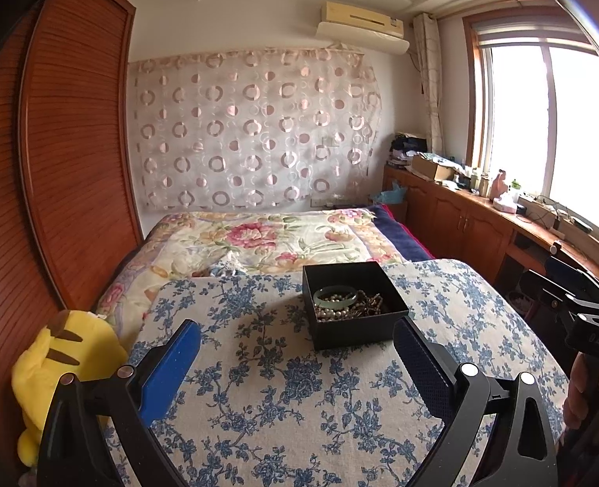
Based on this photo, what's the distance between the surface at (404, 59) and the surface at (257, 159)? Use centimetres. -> about 187.3 centimetres
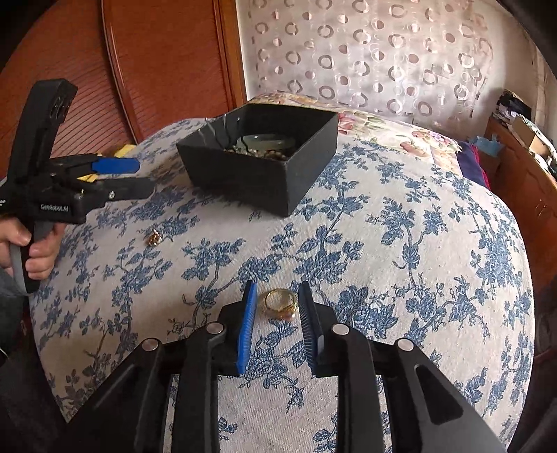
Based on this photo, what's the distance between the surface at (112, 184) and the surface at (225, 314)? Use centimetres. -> about 13.0 centimetres
